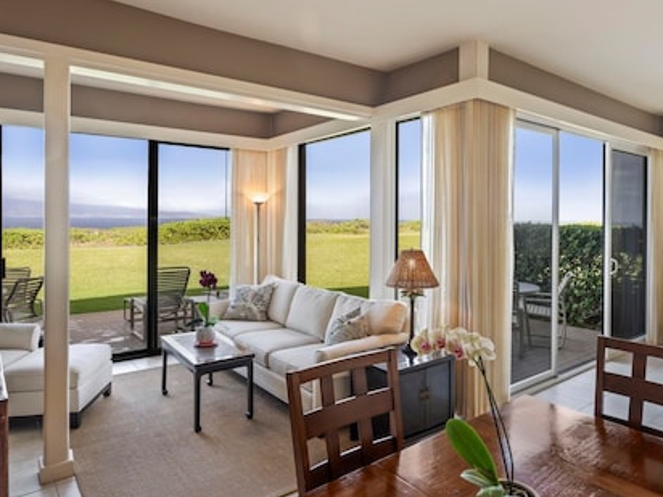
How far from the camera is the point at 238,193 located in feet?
19.5

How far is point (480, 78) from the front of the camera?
127 inches

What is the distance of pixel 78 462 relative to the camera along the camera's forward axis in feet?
10.1

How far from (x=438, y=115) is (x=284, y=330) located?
8.02 ft

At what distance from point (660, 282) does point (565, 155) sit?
8.06 feet

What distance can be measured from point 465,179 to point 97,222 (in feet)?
12.7

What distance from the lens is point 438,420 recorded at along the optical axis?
320cm

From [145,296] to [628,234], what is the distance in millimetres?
5504

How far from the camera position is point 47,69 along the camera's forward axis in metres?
2.72

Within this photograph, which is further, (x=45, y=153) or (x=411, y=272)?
(x=411, y=272)

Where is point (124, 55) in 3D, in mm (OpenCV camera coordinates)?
(-1260, -1194, 2929)

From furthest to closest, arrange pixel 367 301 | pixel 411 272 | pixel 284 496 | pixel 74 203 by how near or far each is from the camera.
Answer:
1. pixel 74 203
2. pixel 367 301
3. pixel 411 272
4. pixel 284 496

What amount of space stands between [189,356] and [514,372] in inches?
105

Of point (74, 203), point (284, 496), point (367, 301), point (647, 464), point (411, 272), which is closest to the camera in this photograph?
point (647, 464)

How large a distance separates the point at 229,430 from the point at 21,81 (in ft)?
12.1

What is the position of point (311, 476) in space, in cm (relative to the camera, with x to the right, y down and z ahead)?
(-6, 70, 152)

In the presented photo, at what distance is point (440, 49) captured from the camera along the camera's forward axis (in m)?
3.46

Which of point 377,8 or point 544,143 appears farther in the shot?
point 544,143

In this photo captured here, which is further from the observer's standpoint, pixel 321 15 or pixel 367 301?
pixel 367 301

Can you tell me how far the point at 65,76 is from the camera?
2758 millimetres

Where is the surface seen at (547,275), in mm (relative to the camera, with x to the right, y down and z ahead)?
(2003, 247, 4229)

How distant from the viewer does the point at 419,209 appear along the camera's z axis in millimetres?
3957

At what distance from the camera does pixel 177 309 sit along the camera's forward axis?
5554 mm
